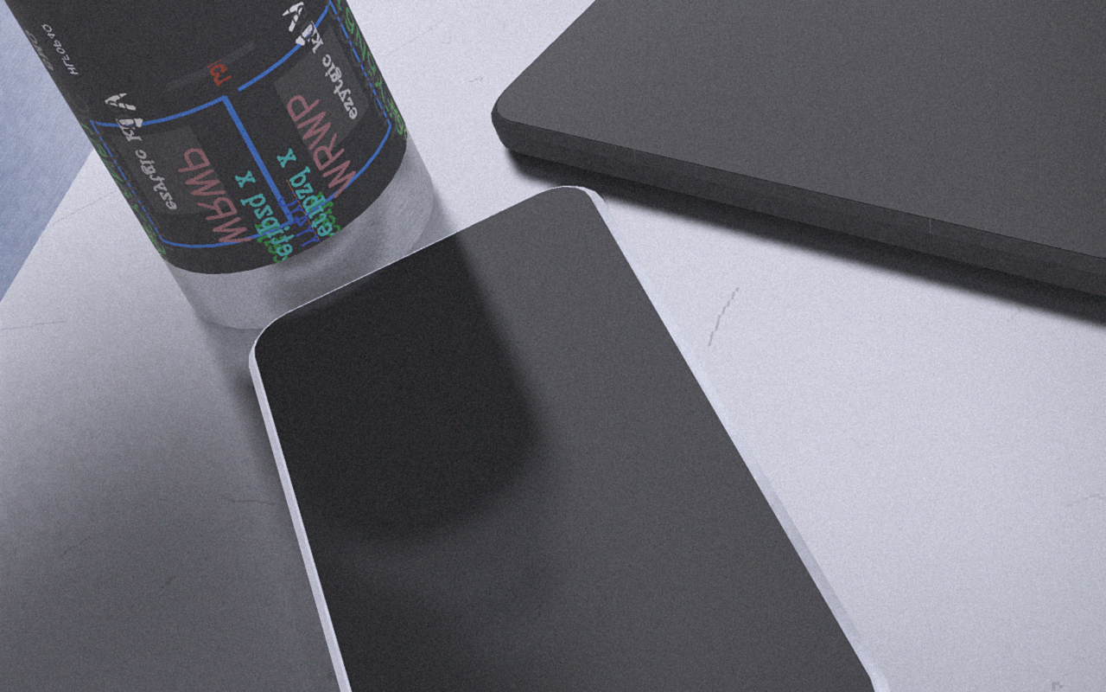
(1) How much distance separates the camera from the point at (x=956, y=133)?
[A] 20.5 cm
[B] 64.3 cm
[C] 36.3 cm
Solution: [C]
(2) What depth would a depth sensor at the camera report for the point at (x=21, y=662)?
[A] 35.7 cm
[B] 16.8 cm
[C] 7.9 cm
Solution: [A]
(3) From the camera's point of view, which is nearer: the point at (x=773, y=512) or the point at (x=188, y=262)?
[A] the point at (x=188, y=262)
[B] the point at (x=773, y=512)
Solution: [B]
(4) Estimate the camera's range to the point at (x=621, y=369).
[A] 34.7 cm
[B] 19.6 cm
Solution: [A]
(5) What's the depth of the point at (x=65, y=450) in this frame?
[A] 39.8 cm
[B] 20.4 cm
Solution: [A]
